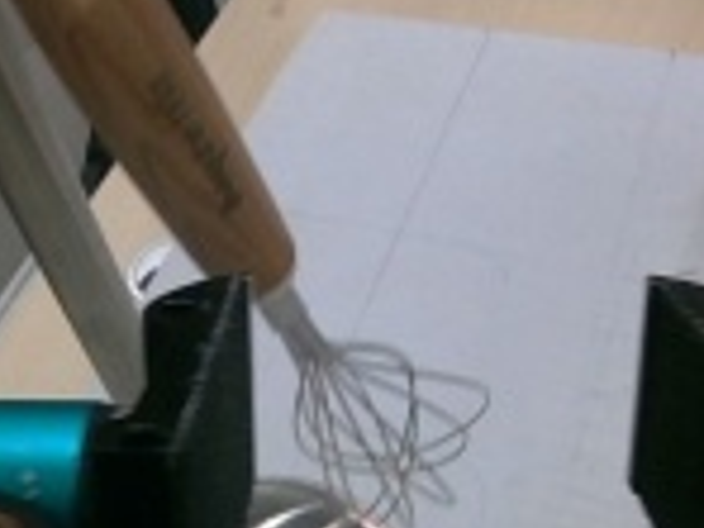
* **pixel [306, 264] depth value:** 60.4 cm
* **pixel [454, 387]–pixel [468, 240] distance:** 10.2 cm
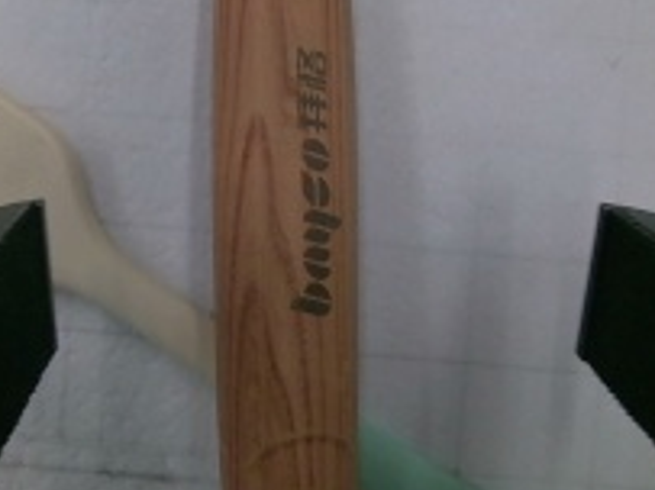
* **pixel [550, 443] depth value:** 13.2 cm
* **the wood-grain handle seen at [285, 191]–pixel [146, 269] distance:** 3.6 cm
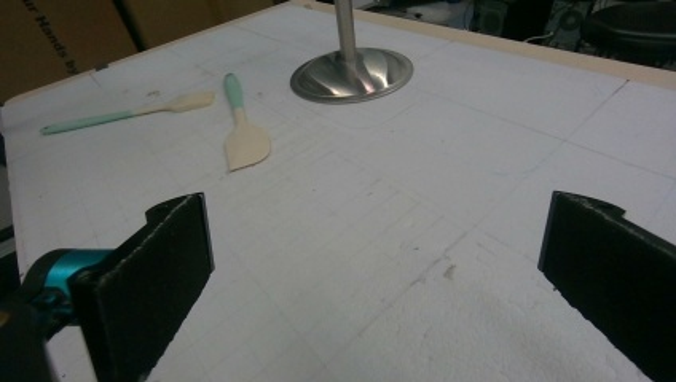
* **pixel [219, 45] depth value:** 56.2 cm
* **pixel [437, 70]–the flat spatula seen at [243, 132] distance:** 22.7 cm
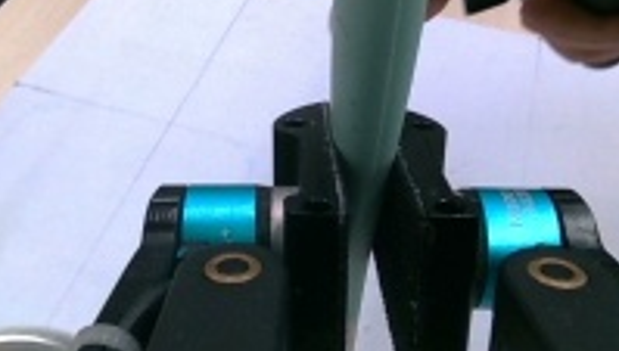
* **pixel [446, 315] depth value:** 8.6 cm
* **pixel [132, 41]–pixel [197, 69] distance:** 6.4 cm
